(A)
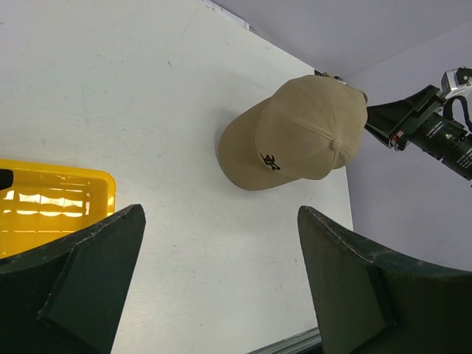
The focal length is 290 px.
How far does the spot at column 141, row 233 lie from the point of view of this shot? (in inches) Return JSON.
{"answer_in": 5.8}
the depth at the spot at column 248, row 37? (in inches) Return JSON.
{"answer_in": 27.2}
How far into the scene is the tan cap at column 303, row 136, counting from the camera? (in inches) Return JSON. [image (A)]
{"answer_in": 17.0}
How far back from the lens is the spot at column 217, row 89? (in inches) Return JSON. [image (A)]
{"answer_in": 23.5}
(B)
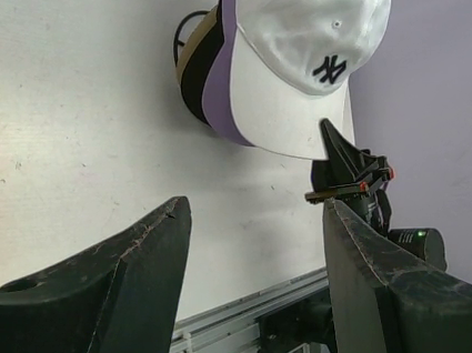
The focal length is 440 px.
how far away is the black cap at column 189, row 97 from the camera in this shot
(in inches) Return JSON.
{"answer_in": 22.3}
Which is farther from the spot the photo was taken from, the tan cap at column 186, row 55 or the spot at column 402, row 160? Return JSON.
{"answer": "spot at column 402, row 160"}
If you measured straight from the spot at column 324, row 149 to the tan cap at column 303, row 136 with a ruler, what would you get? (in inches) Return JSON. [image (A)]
{"answer_in": 1.5}
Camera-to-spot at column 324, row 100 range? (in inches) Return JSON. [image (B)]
{"answer_in": 19.7}
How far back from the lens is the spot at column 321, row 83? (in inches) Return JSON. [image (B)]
{"answer_in": 18.7}
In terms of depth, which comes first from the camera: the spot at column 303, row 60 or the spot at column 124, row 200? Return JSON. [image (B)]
{"answer": "spot at column 303, row 60"}
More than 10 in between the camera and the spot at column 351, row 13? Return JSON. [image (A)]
{"answer": true}
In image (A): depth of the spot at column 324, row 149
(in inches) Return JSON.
{"answer_in": 16.9}
